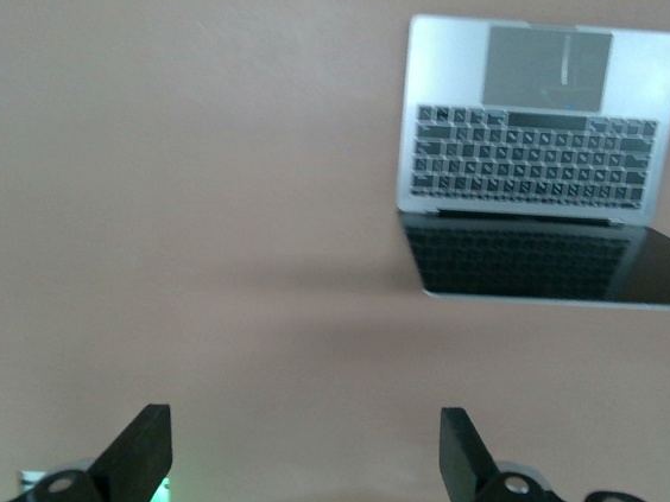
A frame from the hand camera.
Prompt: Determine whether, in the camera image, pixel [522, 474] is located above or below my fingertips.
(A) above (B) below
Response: B

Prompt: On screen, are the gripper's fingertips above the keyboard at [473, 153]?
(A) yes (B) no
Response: B

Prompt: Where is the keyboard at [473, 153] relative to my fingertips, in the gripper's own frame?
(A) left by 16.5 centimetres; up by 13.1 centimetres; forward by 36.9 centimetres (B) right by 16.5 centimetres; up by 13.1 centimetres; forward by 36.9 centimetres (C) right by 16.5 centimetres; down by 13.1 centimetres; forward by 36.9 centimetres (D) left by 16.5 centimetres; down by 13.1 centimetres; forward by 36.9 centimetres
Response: B

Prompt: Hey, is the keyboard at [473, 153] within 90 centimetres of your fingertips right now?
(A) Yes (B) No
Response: A

